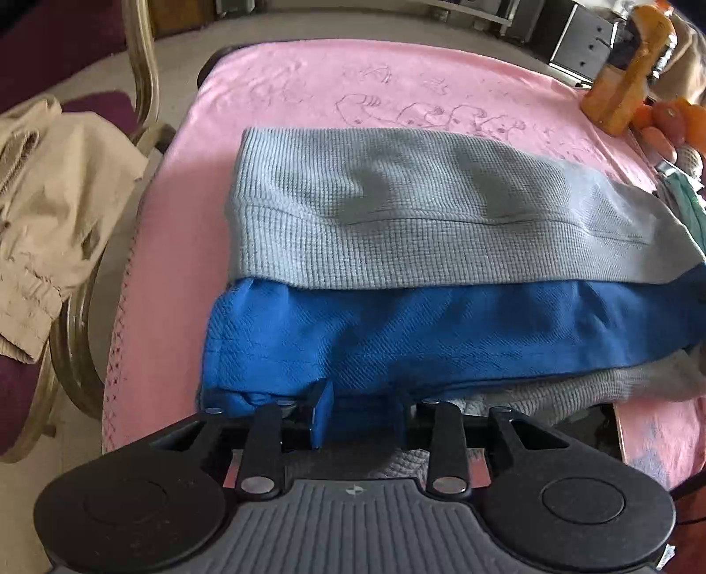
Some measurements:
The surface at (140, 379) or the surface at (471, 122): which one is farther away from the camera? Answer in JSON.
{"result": "surface at (471, 122)"}
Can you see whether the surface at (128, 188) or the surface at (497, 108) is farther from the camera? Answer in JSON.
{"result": "surface at (497, 108)"}
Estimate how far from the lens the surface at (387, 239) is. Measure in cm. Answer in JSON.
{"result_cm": 16.9}
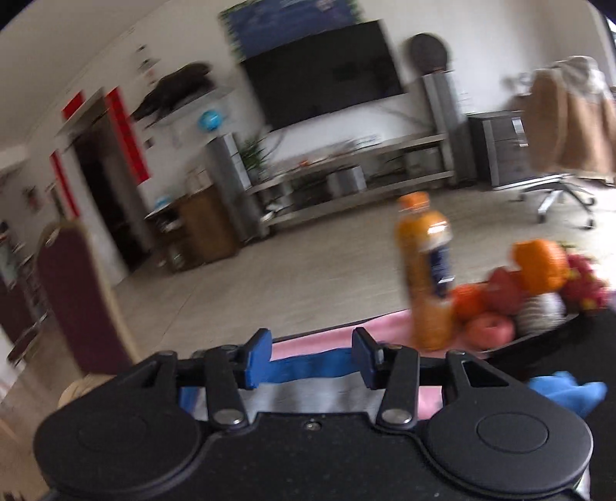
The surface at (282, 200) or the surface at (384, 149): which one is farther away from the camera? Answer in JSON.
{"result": "surface at (282, 200)"}
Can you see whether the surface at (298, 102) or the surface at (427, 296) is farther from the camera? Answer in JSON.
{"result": "surface at (298, 102)"}
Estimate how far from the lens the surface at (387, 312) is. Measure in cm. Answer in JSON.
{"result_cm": 116.1}
